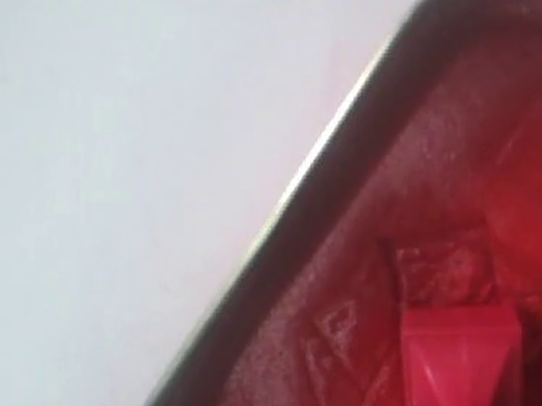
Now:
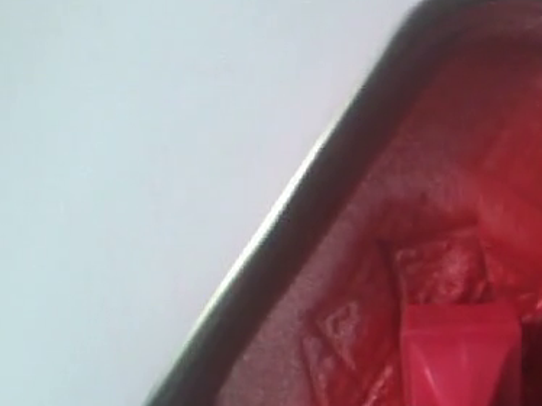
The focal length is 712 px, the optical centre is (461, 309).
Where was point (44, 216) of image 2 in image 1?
out of view
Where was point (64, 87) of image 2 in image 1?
out of view
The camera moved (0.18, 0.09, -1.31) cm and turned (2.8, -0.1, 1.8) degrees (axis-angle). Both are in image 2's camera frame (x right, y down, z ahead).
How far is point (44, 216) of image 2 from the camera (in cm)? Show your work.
Match in image 1: out of view, so can't triangulate
Depth ≈ 15.4 cm
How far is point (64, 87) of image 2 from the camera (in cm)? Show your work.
Match in image 1: out of view, so can't triangulate
Depth ≈ 14.9 cm
